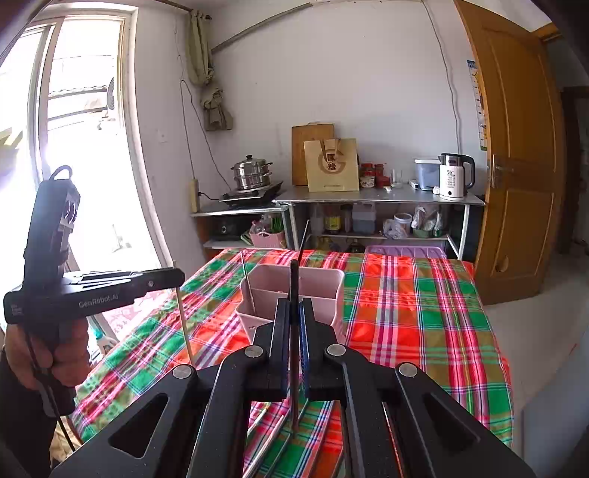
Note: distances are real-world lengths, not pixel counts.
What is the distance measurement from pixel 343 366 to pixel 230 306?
0.476 metres

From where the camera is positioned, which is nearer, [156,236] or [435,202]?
[435,202]

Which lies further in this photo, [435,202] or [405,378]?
[435,202]

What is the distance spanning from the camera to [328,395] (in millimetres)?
64

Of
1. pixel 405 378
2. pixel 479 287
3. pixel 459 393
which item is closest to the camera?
pixel 405 378

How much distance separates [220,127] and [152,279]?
1.792 m

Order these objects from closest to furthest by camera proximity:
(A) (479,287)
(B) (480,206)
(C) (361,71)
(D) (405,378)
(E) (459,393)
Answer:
1. (D) (405,378)
2. (E) (459,393)
3. (B) (480,206)
4. (A) (479,287)
5. (C) (361,71)

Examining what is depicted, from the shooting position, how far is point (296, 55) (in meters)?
1.302

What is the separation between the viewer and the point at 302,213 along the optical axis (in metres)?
1.499

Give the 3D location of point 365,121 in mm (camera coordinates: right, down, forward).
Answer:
(483, -802, 1375)

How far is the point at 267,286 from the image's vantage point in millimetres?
386

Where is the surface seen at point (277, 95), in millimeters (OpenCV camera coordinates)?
(-120, -1080, 1479)

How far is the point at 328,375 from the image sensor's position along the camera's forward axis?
2.68 inches

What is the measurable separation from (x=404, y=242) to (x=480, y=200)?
2.024 feet

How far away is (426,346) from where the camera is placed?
12.44 inches

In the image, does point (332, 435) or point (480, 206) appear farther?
point (480, 206)

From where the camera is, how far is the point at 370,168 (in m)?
1.440

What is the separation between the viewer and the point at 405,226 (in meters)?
1.406

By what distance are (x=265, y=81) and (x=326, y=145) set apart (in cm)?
79.9

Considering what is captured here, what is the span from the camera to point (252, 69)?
142.7cm

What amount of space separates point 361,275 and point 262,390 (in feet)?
1.703

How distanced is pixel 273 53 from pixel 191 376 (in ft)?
6.388

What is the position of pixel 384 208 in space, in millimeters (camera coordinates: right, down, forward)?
(626, -218, 1513)
